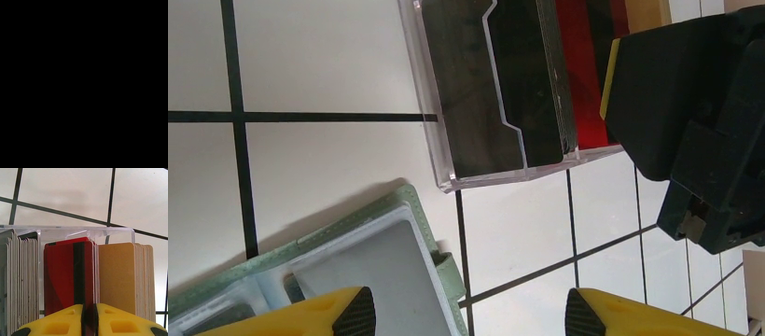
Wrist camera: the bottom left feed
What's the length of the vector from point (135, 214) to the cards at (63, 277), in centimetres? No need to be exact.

14 cm.

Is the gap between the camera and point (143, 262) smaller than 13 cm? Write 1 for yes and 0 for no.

1

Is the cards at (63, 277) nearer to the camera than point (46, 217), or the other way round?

The cards at (63, 277).

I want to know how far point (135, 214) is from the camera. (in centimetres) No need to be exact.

19 cm.

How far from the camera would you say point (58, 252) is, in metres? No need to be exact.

0.10 m.

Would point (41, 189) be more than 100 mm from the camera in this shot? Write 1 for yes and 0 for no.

1

